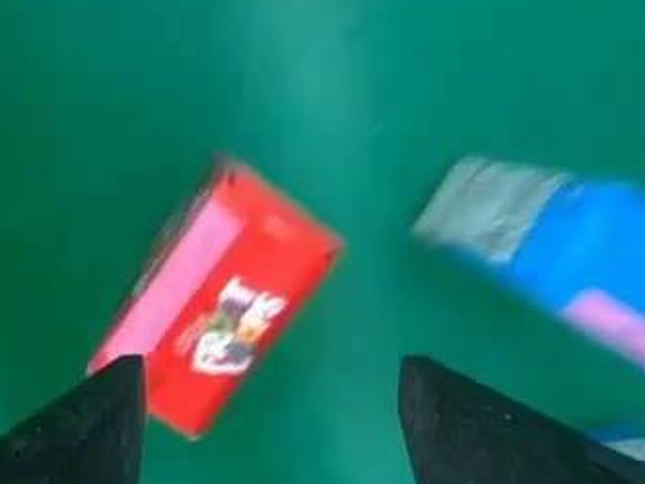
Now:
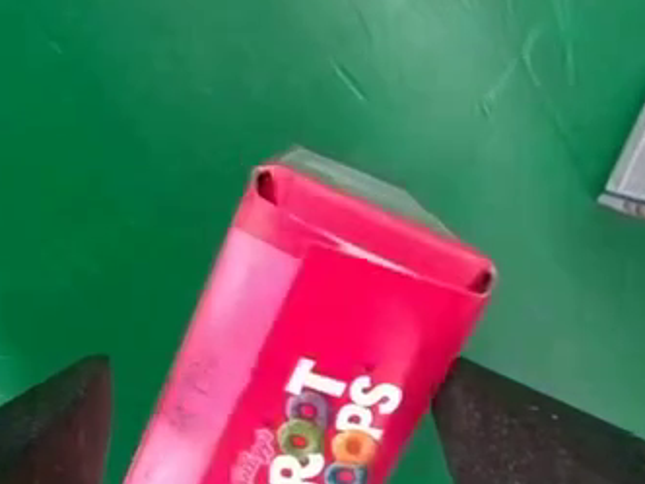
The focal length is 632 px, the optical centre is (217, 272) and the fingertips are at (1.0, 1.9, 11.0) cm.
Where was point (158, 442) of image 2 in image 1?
[136, 313]
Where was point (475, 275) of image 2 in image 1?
[331, 247]
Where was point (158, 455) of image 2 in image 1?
[133, 324]
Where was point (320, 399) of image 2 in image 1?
[237, 303]
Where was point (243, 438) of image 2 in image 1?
[190, 318]
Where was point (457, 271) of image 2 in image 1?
[322, 244]
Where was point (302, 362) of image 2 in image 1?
[232, 280]
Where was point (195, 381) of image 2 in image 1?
[167, 279]
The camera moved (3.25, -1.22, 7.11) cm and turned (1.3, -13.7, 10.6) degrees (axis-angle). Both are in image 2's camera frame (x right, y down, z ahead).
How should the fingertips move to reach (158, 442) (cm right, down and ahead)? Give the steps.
Match in image 1: (136, 313)
Lens distortion: small
With the camera's turn undone = (136, 313) rotated by (-1.3, 13.7, -10.6) degrees = (297, 328)
Parallax in x = 297 − 158 = 139 px
Pixels from centre = 297 − 217 = 80 px
Depth = (focal length × move right − pixels from centre × move ahead) / parallax = (632 × 3.25 − 80 × 7.11) / 139 = (2054 − 568.8) / 139 = 1485.2 / 139 = 10.7 cm
Right of the camera = (x − centre x) × depth / focal length = (158 − 217) × 10.7 / 632 = -1.0 cm
Down from the camera = (y − centre y) × depth / focal length = (442 − 272) × 10.7 / 632 = 2.9 cm
From the fingertips = (right, down, depth) − fingertips = (-1.0, 2.9, 10.7) − (1.0, 1.9, 11.0) = (-2.0, 1.0, -0.3) cm
Between the fingers? maybe
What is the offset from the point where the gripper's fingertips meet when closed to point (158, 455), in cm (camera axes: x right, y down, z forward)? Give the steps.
Match in image 1: (133, 324)
Lens distortion: small
With the camera's turn undone = (133, 324) rotated by (-1.3, 13.7, -10.6) degrees = (296, 339)
Parallax in x = 296 − 158 = 138 px
Pixels from centre = 296 − 217 = 79 px
Depth = (focal length × move right − pixels from centre × move ahead) / parallax = (632 × 3.25 − 79 × 7.11) / 138 = (2054 − 561.69) / 138 = 1492.31 / 138 = 10.8 cm
Right of the camera = (x − centre x) × depth / focal length = (158 − 217) × 10.8 / 632 = -1.0 cm
Down from the camera = (y − centre y) × depth / focal length = (455 − 272) × 10.8 / 632 = 3.1 cm
From the fingertips = (right, down, depth) − fingertips = (-1.0, 3.1, 10.8) − (1.0, 1.9, 11.0) = (-2.0, 1.2, -0.2) cm
Between the fingers? maybe
